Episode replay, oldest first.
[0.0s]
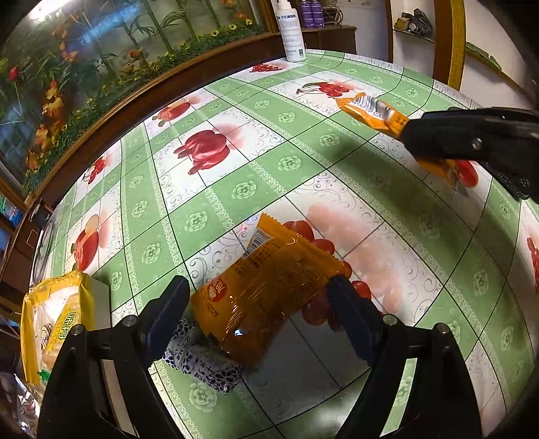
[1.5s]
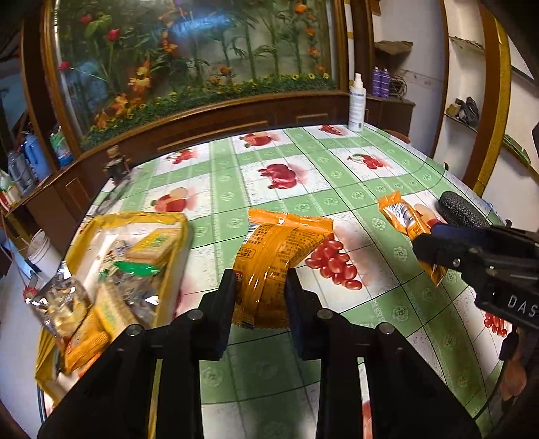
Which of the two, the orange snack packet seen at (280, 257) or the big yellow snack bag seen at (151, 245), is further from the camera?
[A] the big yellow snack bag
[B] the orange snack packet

[A] the big yellow snack bag

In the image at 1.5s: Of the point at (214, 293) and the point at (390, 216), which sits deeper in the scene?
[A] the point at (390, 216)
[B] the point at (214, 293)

[A] the point at (390, 216)

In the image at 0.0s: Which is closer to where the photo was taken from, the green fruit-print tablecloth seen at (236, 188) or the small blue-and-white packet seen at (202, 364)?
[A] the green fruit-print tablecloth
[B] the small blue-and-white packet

[B] the small blue-and-white packet

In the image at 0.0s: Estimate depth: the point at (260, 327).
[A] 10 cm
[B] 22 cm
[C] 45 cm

[A] 10 cm

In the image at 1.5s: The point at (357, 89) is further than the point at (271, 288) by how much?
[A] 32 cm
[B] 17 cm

[A] 32 cm

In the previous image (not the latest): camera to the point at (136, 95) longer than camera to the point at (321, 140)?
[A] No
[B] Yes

[B] Yes

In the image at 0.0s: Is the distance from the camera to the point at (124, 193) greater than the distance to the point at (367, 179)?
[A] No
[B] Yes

[B] Yes

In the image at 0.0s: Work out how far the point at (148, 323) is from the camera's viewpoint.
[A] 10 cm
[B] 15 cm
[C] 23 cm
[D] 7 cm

[D] 7 cm

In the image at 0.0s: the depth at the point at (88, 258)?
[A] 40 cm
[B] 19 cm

[B] 19 cm

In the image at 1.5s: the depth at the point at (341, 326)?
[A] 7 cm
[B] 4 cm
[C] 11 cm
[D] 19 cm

[A] 7 cm

